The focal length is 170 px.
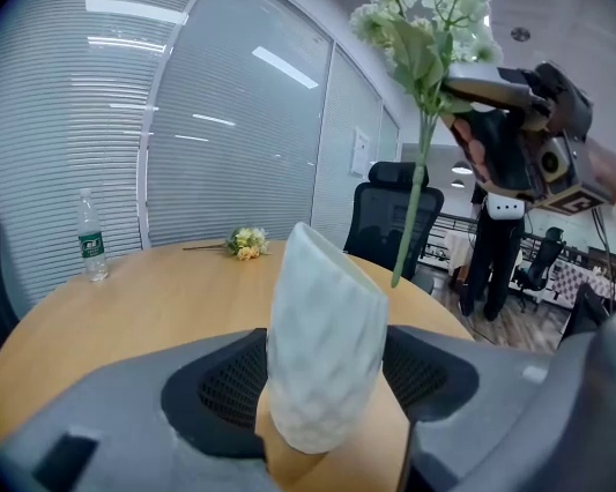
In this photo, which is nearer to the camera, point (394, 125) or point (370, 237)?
point (370, 237)

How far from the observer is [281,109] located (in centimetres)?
92.8

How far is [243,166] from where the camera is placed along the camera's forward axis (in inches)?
35.00

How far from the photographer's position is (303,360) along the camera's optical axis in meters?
0.065

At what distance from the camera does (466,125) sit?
9.5 cm

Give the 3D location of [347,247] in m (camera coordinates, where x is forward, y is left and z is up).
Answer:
(1.061, -0.243, -0.011)

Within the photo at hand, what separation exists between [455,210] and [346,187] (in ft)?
8.654

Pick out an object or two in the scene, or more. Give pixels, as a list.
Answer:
- glass wall (361, 150)

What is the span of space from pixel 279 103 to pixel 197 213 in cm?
80.9

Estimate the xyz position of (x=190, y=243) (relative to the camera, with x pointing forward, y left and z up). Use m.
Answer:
(0.675, 0.499, 0.012)

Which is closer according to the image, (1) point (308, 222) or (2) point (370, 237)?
(2) point (370, 237)

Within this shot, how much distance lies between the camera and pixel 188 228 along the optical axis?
768 millimetres

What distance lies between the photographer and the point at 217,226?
2.880 feet

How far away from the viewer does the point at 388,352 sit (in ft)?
0.248

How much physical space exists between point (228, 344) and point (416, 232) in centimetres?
92.4

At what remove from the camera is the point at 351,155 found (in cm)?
161.3

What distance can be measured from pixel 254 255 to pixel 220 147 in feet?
2.015
